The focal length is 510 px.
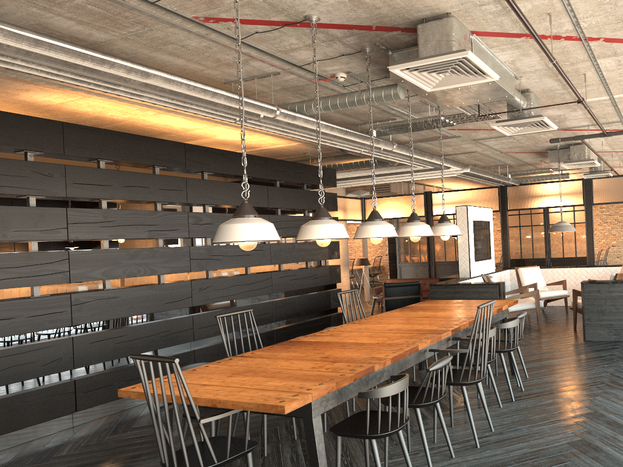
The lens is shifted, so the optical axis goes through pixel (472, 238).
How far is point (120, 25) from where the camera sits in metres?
3.49

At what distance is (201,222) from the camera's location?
5814 millimetres

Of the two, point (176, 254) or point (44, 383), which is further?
point (176, 254)

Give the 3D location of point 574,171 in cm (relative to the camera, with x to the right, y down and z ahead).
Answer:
(261, -171, 1298)

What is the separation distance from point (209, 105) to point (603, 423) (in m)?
4.09

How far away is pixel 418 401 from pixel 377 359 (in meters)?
0.41

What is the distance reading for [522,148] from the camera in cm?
918

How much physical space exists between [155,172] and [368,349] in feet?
12.0

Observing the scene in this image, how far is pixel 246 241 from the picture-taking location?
271 cm

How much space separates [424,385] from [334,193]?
401cm

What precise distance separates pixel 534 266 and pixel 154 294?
6813 mm

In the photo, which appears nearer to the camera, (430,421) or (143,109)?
(430,421)

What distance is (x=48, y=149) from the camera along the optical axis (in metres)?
4.41

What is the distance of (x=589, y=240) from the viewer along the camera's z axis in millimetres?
11211

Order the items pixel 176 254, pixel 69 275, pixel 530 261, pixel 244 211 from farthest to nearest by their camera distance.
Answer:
pixel 530 261, pixel 176 254, pixel 69 275, pixel 244 211

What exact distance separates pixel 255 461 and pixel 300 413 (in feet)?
4.61

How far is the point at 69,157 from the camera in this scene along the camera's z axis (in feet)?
15.5

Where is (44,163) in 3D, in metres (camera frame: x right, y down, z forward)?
(-3.70, -0.65, 4.38)

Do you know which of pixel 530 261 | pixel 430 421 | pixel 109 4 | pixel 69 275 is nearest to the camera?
pixel 109 4

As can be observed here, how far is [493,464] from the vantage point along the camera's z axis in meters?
3.38

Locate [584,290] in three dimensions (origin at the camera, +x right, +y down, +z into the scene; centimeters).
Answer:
(158, 74, 710)

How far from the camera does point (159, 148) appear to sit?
537 centimetres

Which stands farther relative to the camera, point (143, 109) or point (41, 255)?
point (143, 109)
